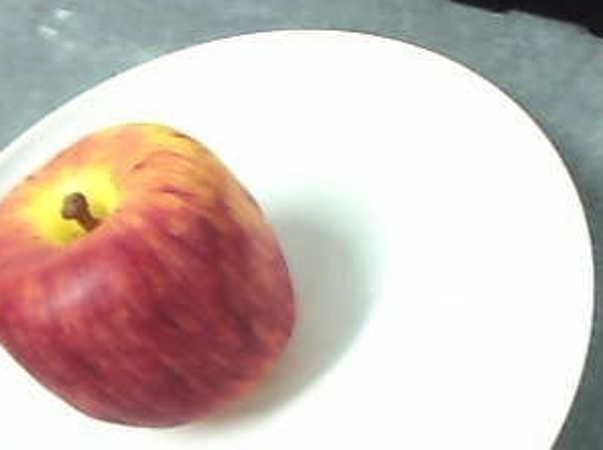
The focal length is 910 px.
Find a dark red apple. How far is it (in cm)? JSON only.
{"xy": [132, 272], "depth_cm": 20.0}
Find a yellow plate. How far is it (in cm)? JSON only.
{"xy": [423, 232], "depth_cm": 26.9}
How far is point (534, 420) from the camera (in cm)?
21.3
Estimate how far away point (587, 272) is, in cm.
22.6
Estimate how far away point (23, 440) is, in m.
0.258
